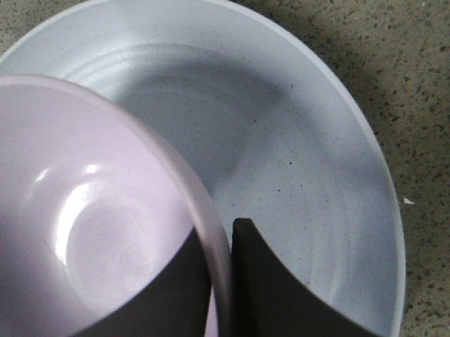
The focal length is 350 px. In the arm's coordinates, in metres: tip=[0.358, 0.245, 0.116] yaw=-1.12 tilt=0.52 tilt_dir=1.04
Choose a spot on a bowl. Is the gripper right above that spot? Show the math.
Bowl: pixel (102, 201)
Going straight down, the gripper lands at: (228, 243)
Offset right in the image ≈ -0.062 m
Offset up in the image ≈ 0.012 m
Image right, in the arm's axes = (cos(yaw), sin(yaw)) = (cos(-1.12), sin(-1.12)) = (0.436, -0.900)
Image up, in the arm's axes = (-sin(yaw), cos(yaw)) = (0.900, 0.436)
Move = offset right × image right + offset up × image up = -0.062 × (0.436, -0.900) + 0.012 × (0.900, 0.436) = (-0.016, 0.061) m
Goal = tip + move = (0.358, 0.245) + (-0.016, 0.061) = (0.342, 0.306) m
Length of the move = √((-0.016)² + 0.061²) = 0.063 m
Lined up (within 0.02 m)? 0.063 ≥ 0.02, so no
